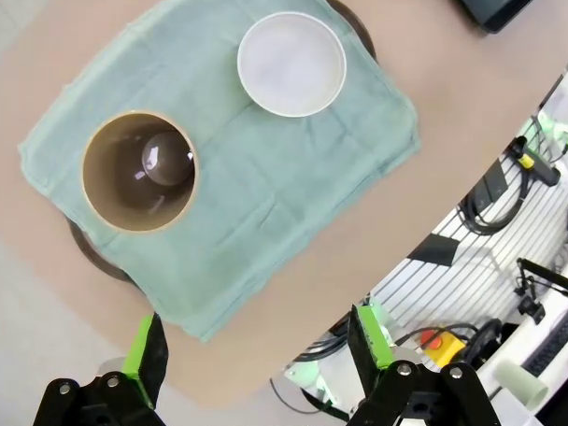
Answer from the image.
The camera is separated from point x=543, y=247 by 730 mm.
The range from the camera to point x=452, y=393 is 83 mm.
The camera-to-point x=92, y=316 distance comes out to 401 mm.
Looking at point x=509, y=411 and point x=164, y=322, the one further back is point x=509, y=411.
